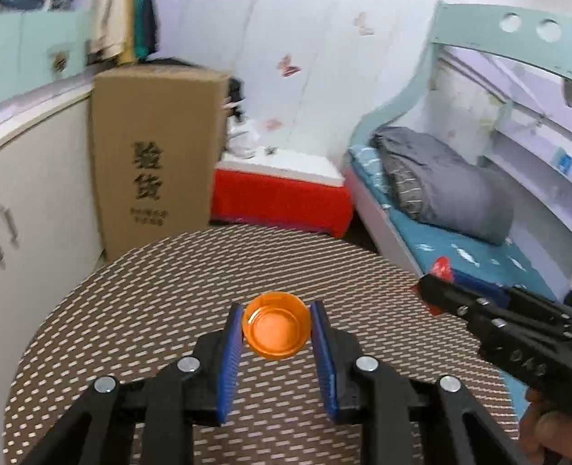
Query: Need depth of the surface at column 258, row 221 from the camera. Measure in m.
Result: around 1.49 m
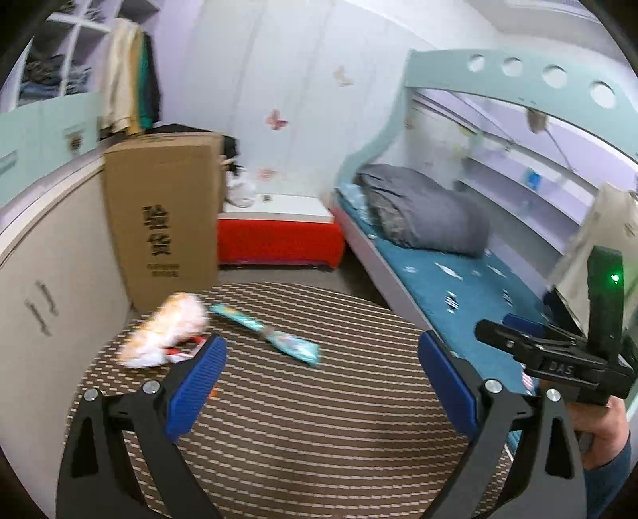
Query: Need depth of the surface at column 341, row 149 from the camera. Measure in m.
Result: around 1.52 m
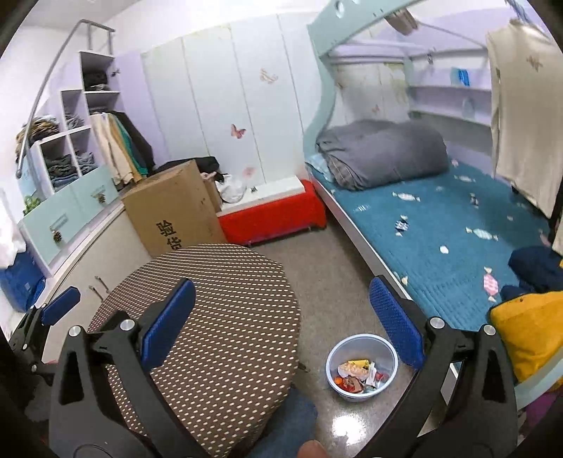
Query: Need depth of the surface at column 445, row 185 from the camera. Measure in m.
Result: around 1.07 m
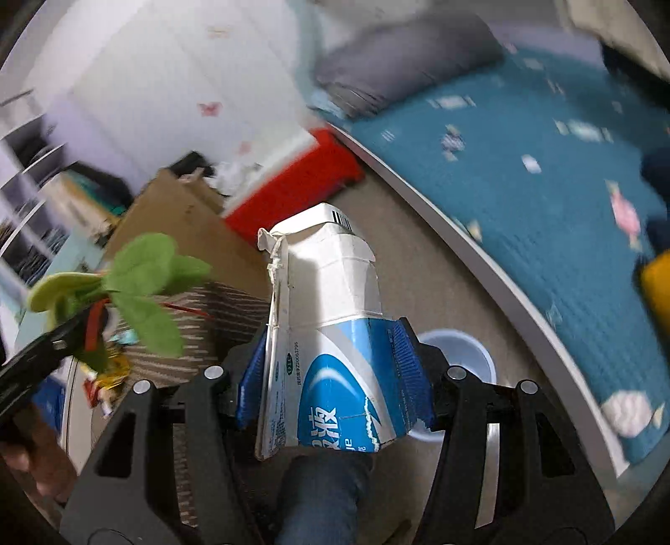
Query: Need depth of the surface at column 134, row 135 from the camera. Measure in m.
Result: around 1.12 m
